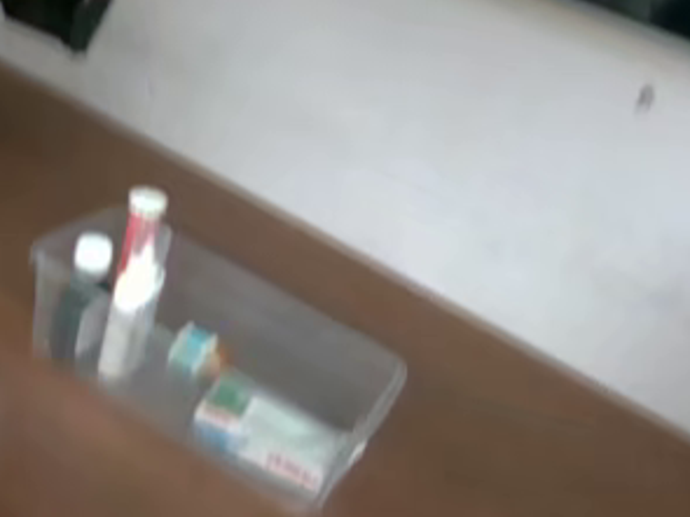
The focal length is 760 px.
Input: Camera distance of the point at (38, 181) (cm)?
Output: 90.6
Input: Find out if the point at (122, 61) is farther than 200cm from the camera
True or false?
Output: False
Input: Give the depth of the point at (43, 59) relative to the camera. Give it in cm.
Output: 116.2
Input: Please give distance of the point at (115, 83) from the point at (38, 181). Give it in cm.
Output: 27.4
